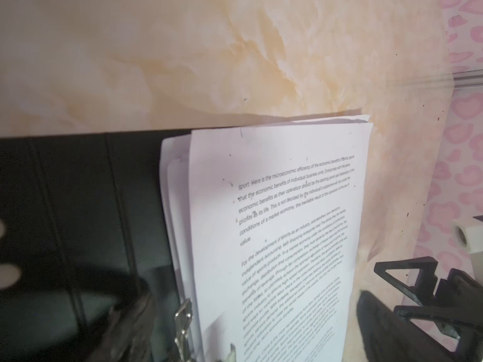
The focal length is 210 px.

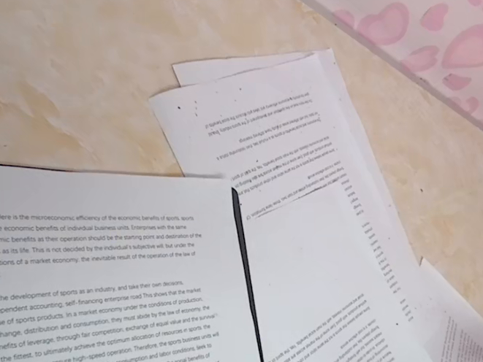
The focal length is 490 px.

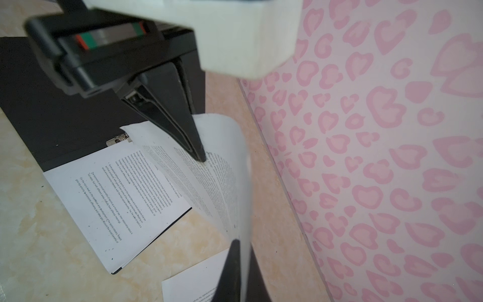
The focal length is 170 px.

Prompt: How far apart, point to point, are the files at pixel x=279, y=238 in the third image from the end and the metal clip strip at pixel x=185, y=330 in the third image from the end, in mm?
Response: 78 mm

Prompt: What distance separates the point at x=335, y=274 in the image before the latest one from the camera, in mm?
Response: 437 mm

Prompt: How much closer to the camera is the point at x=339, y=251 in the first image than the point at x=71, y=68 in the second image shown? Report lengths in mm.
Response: 144 mm

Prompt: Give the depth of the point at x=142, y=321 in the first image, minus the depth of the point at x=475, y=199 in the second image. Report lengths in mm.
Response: -555 mm

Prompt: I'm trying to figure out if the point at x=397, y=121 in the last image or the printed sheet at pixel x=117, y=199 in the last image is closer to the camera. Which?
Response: The printed sheet at pixel x=117, y=199 in the last image

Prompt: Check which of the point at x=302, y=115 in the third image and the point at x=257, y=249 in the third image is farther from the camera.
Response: The point at x=302, y=115 in the third image

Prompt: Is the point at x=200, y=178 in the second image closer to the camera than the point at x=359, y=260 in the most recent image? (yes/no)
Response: Yes

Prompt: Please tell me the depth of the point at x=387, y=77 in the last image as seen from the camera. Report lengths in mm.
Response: 409 mm

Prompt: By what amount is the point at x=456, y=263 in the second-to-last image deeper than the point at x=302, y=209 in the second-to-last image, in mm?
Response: 119 mm

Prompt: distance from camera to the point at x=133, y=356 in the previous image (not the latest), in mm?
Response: 305 mm

